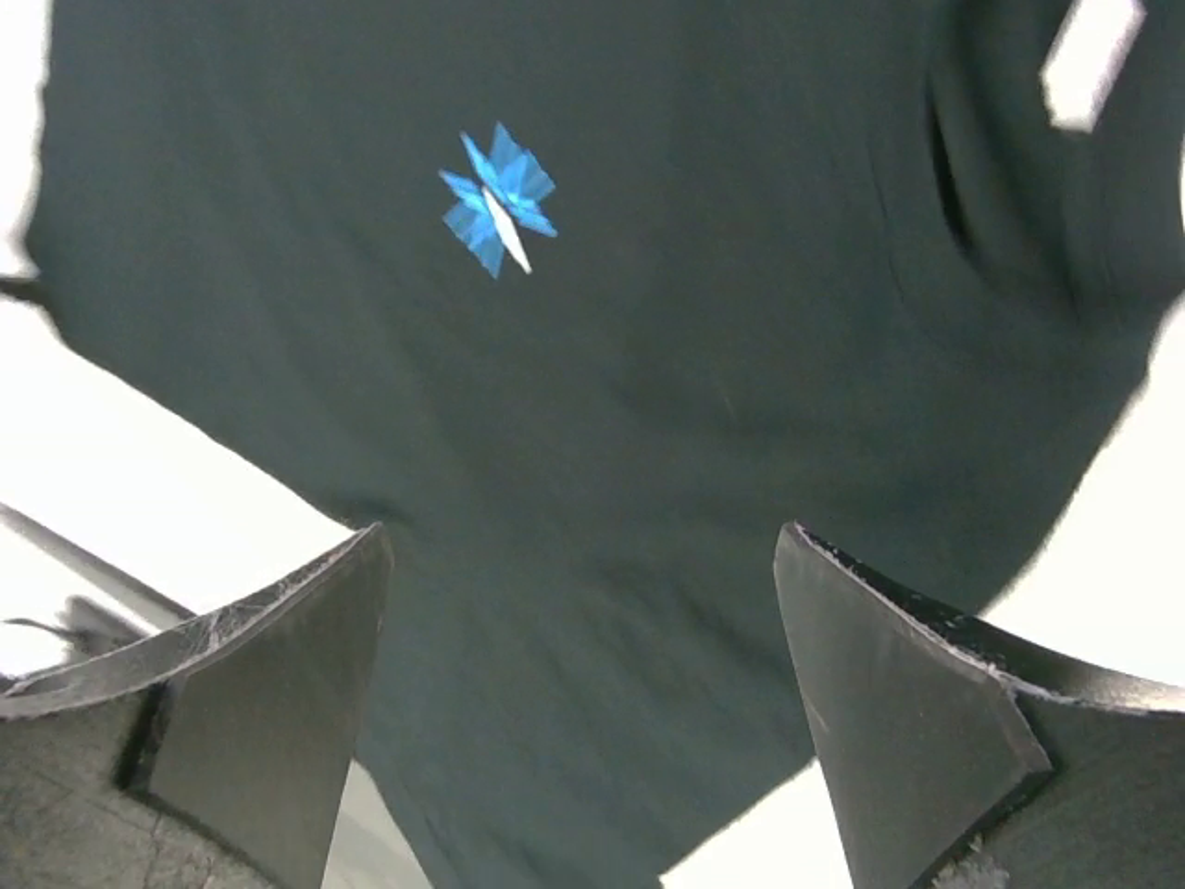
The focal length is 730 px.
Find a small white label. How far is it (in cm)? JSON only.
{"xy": [1100, 28], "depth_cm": 20.4}
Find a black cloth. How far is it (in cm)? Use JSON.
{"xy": [841, 297], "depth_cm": 24.5}
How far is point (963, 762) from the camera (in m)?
0.075
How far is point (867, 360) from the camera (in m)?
0.243
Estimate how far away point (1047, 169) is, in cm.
21.3
